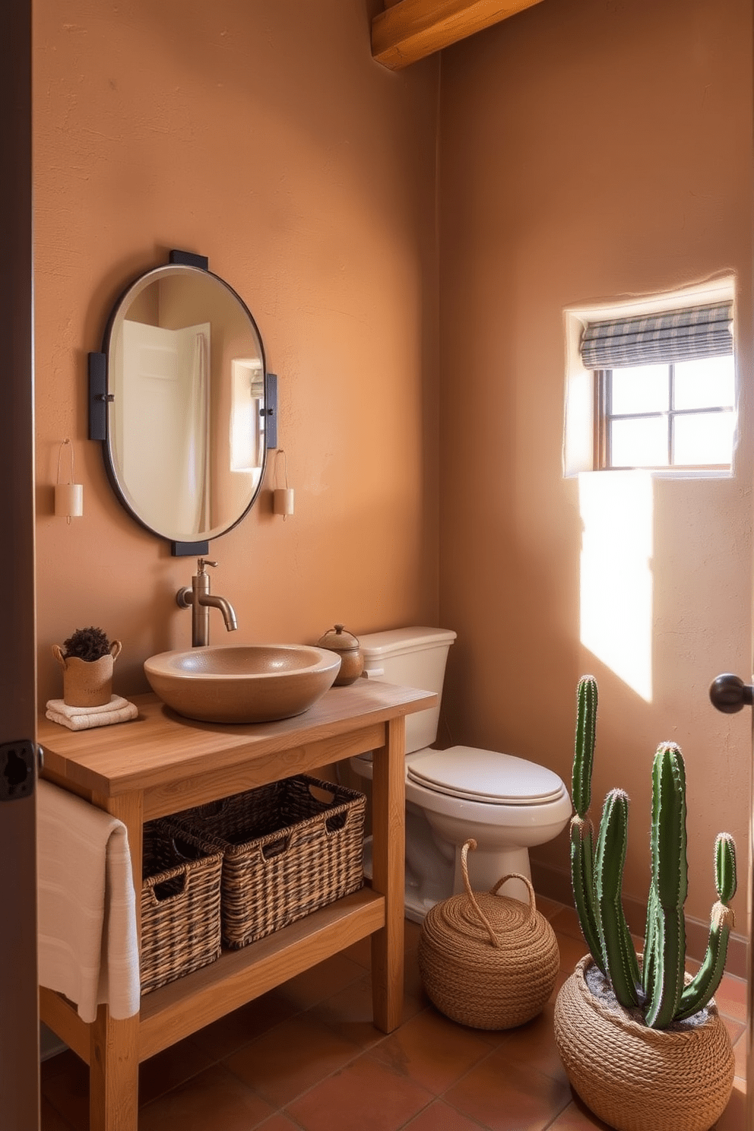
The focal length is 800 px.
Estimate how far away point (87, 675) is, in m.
1.726
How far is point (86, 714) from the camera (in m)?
1.702
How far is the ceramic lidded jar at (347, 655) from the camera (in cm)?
220.9
